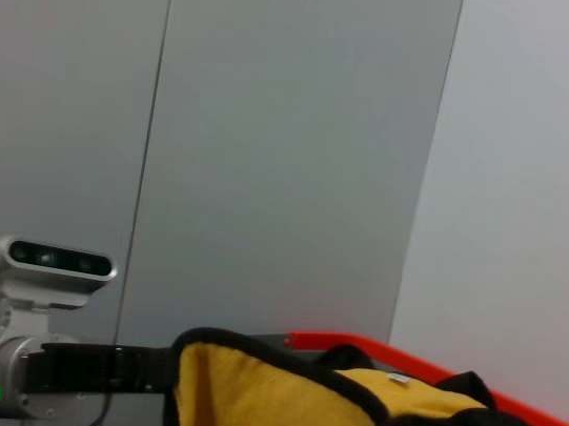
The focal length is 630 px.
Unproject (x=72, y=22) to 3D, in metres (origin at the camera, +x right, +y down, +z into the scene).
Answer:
(-0.228, -0.205, 0.688)

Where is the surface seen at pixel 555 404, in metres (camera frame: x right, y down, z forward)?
(0.282, 0.200, 0.674)

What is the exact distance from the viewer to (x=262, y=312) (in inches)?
32.32

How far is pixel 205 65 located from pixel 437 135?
1.097 ft

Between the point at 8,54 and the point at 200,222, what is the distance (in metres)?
0.277

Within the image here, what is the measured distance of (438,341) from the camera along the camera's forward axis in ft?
2.712

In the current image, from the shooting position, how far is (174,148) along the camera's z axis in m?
0.749

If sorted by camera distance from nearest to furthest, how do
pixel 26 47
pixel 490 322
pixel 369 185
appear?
pixel 26 47
pixel 490 322
pixel 369 185

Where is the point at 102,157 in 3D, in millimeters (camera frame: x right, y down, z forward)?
(-205, -63, 718)

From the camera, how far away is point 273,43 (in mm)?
779

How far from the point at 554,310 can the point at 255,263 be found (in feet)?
1.145

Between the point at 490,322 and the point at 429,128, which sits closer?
the point at 490,322

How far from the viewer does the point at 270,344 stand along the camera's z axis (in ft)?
2.548

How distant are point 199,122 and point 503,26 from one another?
401 mm

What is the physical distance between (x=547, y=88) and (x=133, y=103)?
1.558 ft

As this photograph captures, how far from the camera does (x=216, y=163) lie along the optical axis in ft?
2.530

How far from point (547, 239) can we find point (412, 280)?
209mm

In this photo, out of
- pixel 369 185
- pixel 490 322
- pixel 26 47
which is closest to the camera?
pixel 26 47

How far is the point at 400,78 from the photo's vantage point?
85.3cm

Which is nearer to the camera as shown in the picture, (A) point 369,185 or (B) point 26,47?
(B) point 26,47

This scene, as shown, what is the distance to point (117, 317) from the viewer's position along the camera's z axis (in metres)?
0.746

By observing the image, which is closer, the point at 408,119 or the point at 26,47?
the point at 26,47

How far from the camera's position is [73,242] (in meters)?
0.715
